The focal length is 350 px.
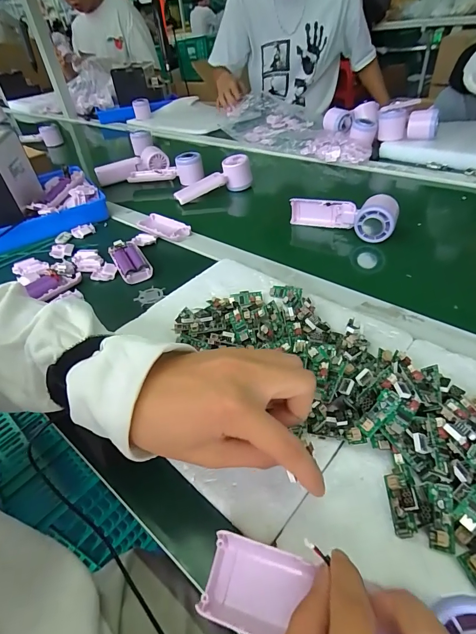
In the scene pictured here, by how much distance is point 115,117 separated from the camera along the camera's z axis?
129.0 cm

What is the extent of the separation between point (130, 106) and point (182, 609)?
138.5 cm

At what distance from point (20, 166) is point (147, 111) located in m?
0.740

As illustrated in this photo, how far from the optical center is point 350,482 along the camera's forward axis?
0.262 meters

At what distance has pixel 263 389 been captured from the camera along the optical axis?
0.695 ft

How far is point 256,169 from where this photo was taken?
40.96 inches

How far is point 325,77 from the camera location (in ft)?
4.038

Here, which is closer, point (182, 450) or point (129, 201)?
point (182, 450)

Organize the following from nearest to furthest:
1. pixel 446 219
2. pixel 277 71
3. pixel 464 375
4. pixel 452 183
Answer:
pixel 464 375, pixel 452 183, pixel 446 219, pixel 277 71

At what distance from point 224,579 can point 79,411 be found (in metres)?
0.138

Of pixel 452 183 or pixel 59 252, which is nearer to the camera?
pixel 59 252

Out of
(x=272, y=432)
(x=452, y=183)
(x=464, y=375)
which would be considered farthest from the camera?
(x=452, y=183)

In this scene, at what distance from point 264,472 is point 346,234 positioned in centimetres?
41.6

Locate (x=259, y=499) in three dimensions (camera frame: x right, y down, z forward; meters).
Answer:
(0.016, 0.135, 0.259)

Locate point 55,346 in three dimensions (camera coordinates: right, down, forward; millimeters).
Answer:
(-134, 21, 259)

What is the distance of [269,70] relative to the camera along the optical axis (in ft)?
4.022

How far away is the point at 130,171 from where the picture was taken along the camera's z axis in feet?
2.568

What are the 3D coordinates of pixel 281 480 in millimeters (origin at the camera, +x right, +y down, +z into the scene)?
(33, 124, 266)

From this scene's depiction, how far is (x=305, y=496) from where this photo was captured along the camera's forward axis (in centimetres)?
25.8

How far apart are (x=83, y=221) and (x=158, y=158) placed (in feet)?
0.893

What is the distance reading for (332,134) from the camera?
0.823m

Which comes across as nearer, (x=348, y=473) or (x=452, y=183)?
(x=348, y=473)

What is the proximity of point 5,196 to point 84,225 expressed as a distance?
122 millimetres
